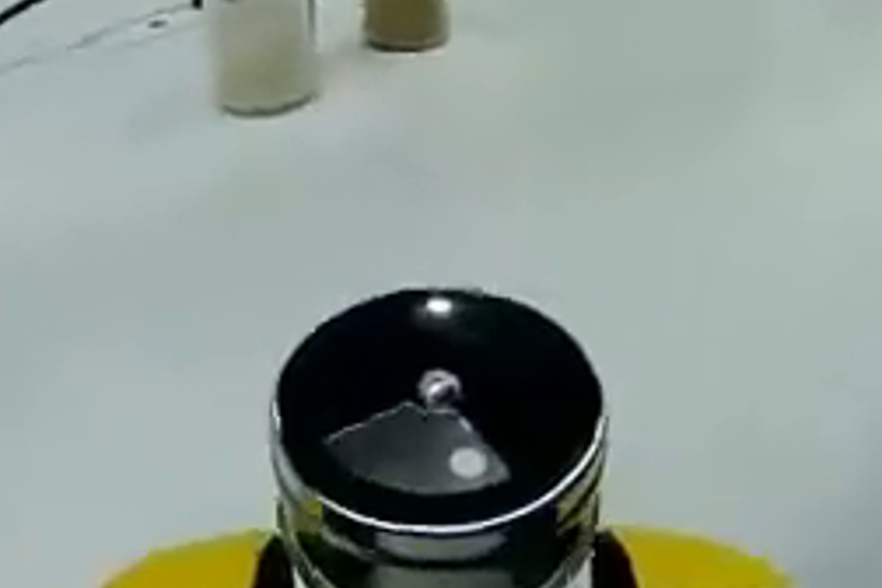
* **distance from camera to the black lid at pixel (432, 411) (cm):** 8.7
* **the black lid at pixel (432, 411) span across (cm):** 4.1
